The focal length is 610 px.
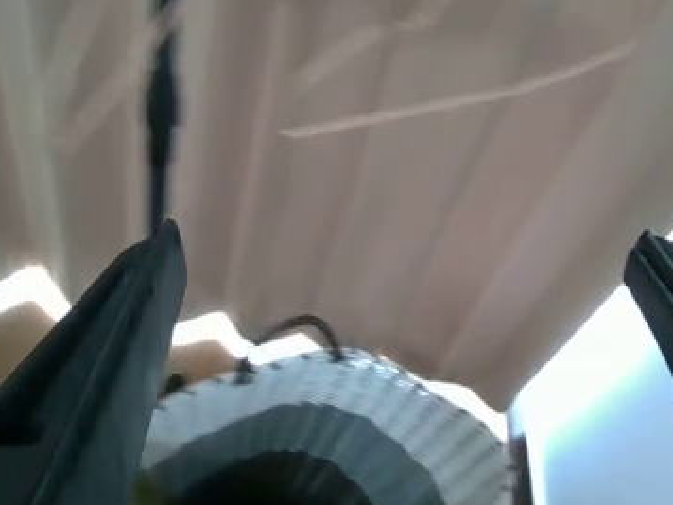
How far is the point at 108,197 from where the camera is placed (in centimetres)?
107.3

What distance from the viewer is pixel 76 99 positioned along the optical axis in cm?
91.6

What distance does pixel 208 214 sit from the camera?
107.7 cm

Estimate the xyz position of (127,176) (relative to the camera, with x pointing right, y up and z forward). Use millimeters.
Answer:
(-343, 124, 1032)

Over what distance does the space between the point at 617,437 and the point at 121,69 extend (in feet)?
3.295

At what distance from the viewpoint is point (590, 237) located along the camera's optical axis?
41.46 inches

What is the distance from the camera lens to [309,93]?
2.906 feet

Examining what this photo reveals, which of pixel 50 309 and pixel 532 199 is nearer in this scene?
pixel 532 199

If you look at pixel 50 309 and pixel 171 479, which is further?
pixel 50 309

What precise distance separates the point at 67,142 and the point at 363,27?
500 mm

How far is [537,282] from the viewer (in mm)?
1160

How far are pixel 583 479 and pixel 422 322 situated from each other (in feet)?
1.402

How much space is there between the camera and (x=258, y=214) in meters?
1.075

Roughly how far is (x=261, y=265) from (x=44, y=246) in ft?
1.319

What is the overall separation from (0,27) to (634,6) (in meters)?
0.817

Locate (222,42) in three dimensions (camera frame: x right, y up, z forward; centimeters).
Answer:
(-15.0, 27.9, 83.1)

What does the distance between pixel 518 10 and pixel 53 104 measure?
2.182ft

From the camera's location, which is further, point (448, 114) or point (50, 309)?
point (50, 309)

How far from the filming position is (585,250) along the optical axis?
3.537 ft

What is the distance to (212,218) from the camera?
1086 millimetres

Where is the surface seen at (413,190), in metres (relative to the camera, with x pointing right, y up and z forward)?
(0.129, 0.101, 1.002)
